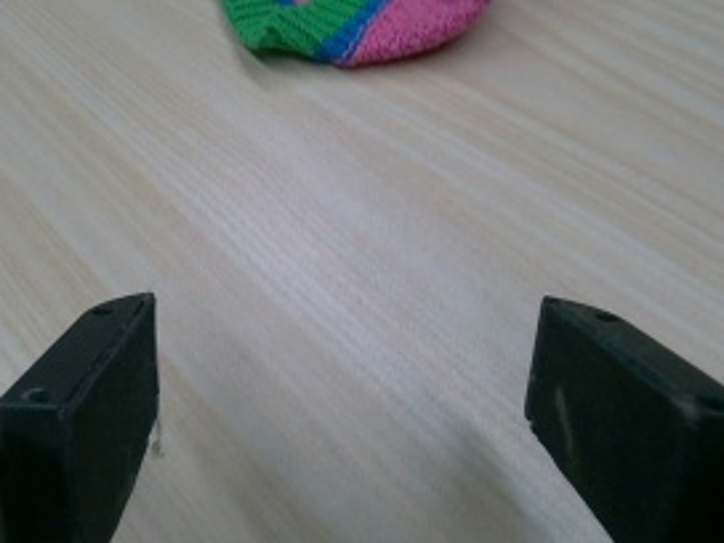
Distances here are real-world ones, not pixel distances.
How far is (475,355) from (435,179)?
0.05 metres

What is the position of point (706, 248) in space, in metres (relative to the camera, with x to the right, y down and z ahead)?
(0.082, -0.005, 0.150)

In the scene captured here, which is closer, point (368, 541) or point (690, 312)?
point (368, 541)

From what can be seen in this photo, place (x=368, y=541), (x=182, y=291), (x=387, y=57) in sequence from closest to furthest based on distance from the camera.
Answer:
(x=368, y=541)
(x=182, y=291)
(x=387, y=57)

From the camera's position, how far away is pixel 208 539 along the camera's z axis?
0.361ft

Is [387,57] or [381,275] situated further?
[387,57]

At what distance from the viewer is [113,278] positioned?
14.0cm

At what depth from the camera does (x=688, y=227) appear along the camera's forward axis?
0.502ft

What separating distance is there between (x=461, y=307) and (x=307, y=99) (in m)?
0.08

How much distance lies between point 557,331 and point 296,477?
0.06 m

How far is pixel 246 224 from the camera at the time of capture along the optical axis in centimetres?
15.0

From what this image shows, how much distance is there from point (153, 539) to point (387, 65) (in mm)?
146

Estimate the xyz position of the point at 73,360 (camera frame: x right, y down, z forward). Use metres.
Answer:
(-0.037, 0.011, 0.069)

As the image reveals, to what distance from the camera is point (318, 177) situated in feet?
0.52

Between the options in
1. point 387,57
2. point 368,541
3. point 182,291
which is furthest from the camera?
point 387,57

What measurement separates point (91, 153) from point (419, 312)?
10.5 centimetres

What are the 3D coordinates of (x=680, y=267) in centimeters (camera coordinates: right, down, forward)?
(7.4, -0.1, 14.7)

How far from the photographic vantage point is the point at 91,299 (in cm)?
13.7

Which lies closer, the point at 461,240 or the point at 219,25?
the point at 461,240

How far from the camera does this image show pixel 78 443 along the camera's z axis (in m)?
0.06

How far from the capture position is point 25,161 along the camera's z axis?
159 millimetres

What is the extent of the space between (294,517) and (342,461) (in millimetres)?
15

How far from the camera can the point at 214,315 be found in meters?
0.14
